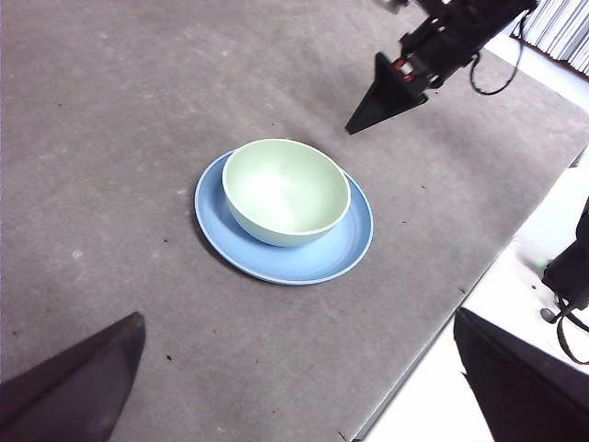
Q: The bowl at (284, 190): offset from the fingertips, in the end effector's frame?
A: 0.021 m left, 0.068 m down, 0.376 m forward
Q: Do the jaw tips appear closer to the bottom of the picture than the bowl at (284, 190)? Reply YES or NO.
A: YES
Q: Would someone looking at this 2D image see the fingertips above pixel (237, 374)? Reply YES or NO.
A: YES
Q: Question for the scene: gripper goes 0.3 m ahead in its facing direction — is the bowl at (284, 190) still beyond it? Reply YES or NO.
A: YES
